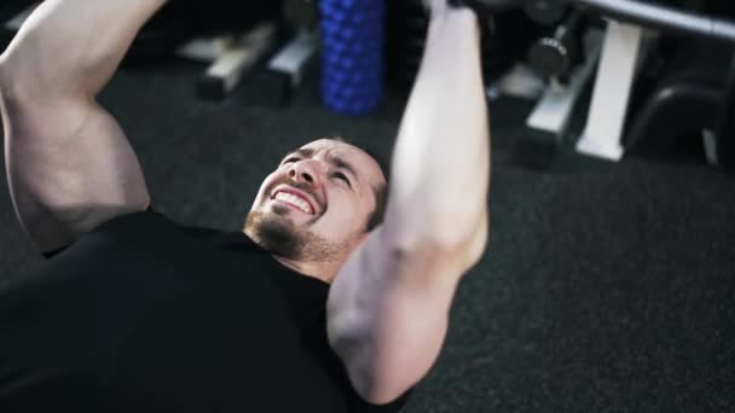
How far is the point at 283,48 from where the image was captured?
287 centimetres

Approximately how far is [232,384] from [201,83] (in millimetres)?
1723

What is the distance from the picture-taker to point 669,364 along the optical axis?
6.16 ft

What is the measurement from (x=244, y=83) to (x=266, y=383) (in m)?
1.78

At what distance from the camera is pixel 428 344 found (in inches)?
41.9

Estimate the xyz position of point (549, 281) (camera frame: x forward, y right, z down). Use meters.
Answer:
(2.09, 0.42, 0.17)

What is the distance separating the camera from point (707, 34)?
1.40 meters

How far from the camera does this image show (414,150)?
100 cm

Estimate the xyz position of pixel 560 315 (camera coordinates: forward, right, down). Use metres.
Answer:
(2.00, 0.42, 0.24)

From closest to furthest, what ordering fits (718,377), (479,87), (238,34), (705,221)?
(479,87), (718,377), (705,221), (238,34)

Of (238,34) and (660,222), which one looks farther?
(238,34)

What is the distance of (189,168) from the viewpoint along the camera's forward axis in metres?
2.45

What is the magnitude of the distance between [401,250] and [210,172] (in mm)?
1523

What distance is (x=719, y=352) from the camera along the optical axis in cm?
190

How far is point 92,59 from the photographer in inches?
50.1

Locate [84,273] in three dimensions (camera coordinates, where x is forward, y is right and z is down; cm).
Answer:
(120, -37, 9)

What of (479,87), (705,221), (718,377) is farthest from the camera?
(705,221)

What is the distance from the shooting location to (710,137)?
7.76 ft

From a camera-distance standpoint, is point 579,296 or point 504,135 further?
point 504,135

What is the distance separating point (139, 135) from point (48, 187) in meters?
1.25

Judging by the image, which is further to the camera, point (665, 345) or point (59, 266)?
point (665, 345)

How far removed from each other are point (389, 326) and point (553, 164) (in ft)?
5.05

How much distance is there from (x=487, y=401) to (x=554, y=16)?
1009mm
